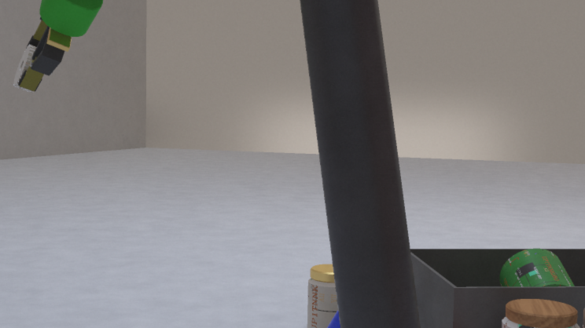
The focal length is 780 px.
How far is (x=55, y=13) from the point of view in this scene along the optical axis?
79.6 cm

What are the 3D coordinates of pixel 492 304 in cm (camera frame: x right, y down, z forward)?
(23.9, 16.9, 92.8)

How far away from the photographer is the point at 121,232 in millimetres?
2023

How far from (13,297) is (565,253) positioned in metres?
0.909

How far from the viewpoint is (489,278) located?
119.2 cm

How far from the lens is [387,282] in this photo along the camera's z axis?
1.748 feet

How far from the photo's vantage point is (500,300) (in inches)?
36.57

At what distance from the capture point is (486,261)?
3.903ft

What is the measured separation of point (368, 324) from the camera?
0.532m

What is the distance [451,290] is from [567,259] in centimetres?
35.6

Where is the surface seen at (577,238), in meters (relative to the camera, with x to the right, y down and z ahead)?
(0.753, 0.198, 2.051)

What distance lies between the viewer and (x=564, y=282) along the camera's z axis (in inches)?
39.90

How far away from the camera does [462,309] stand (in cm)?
92.5

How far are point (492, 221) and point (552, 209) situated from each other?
426 mm

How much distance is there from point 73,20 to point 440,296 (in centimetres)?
54.7

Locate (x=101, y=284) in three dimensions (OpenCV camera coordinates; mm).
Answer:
(-351, 221, 1434)

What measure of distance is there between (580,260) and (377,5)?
0.792m
